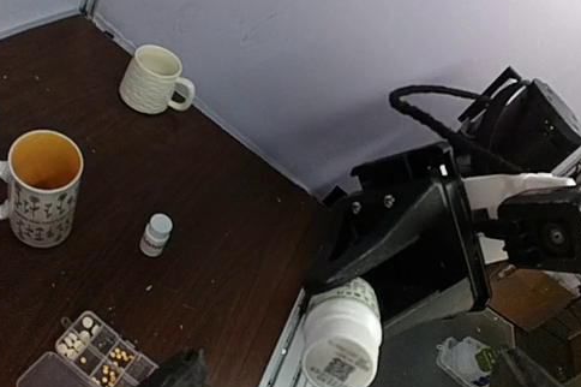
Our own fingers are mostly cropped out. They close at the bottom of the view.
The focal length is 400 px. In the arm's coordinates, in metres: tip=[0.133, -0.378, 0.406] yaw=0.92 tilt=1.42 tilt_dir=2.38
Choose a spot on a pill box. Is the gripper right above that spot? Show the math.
Pill box: at (63, 385)
Where the gripper would land: below the image
Gap right in the image ≈ -0.099 m
Gap up in the image ≈ 0.069 m
Image right, in the arm's axes = (cos(yaw), sin(yaw)) = (cos(0.92), sin(0.92)) = (0.606, 0.796)
Image up, in the arm's axes = (-sin(yaw), cos(yaw)) = (-0.796, 0.606)
Move = gap right * image right + gap up * image up = -0.099 * (0.606, 0.796) + 0.069 * (-0.796, 0.606) = (-0.115, -0.037) m
New position = tip + move = (0.133, -0.378) + (-0.115, -0.037) = (0.018, -0.415) m
Distance to move = sqrt((-0.115)^2 + (-0.037)^2) = 0.121 m
Lined up (within 0.02 m)? 0.121 >= 0.02, so no
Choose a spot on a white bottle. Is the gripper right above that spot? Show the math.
White bottle: at (342, 325)
Where the gripper would land: below the image
Gap right in the image ≈ 0.010 m
Gap up in the image ≈ 0.029 m
Image right, in the arm's axes = (cos(yaw), sin(yaw)) = (cos(0.92), sin(0.92)) = (0.606, 0.796)
Image up, in the arm's axes = (-sin(yaw), cos(yaw)) = (-0.796, 0.606)
Move = gap right * image right + gap up * image up = 0.010 * (0.606, 0.796) + 0.029 * (-0.796, 0.606) = (-0.017, 0.026) m
New position = tip + move = (0.133, -0.378) + (-0.017, 0.026) = (0.116, -0.352) m
Distance to move = sqrt((-0.017)^2 + 0.026^2) = 0.031 m
Lined up (within 0.02 m)? 0.031 >= 0.02, so no
